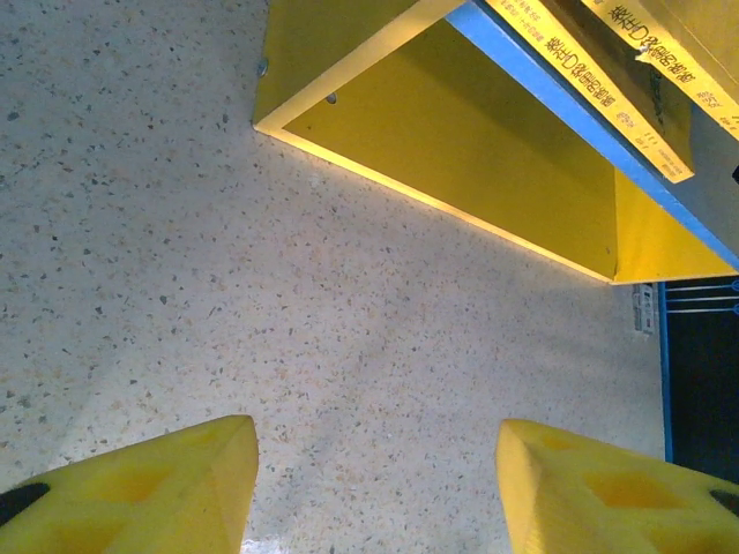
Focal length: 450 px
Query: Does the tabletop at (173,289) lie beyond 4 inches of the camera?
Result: yes
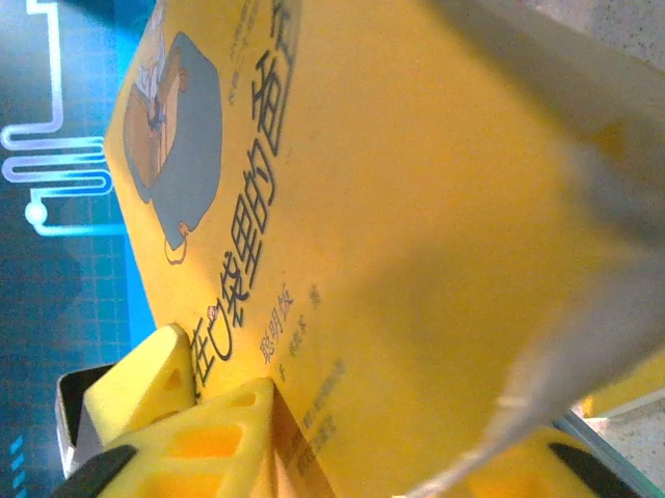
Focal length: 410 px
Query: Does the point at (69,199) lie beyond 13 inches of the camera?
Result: yes
